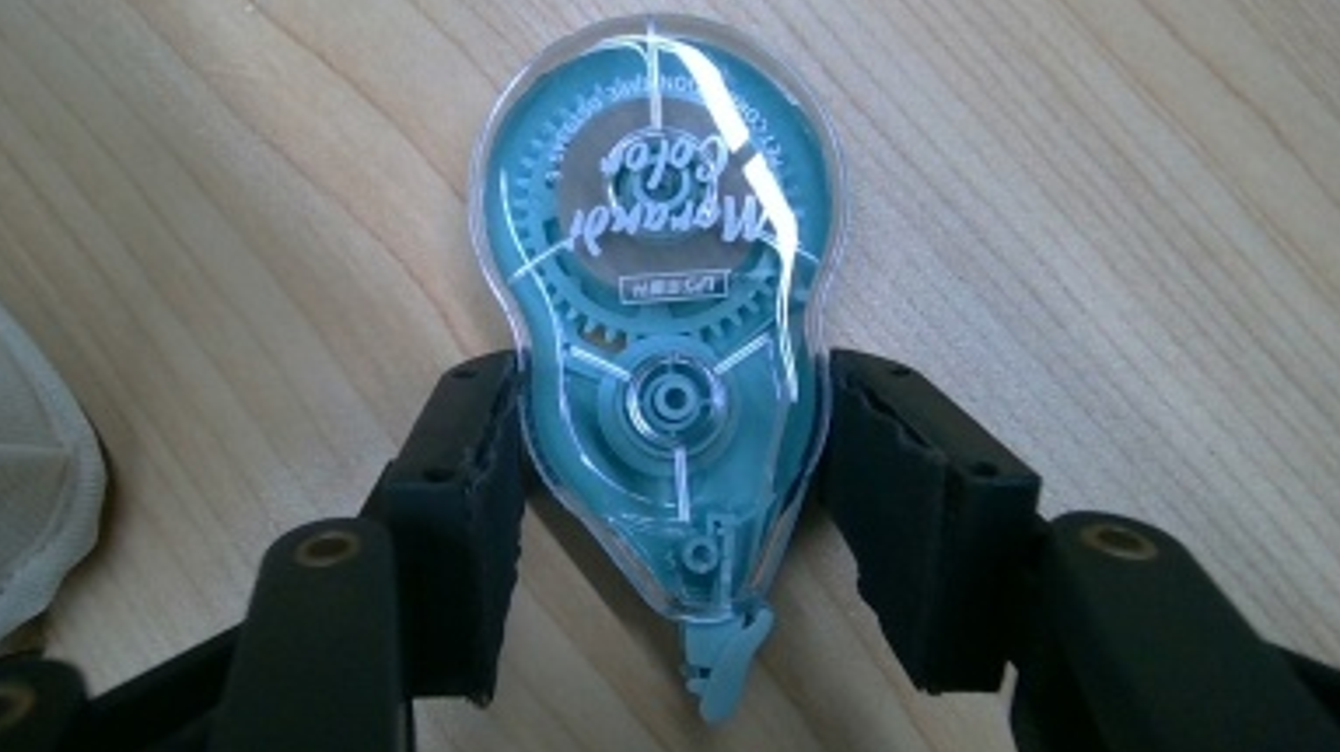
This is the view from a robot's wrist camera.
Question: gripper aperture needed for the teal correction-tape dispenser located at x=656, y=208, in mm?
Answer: 35mm

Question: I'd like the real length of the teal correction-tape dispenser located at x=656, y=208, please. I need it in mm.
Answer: 70mm

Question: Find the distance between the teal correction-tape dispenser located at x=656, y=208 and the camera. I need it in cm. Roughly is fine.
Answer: 9cm

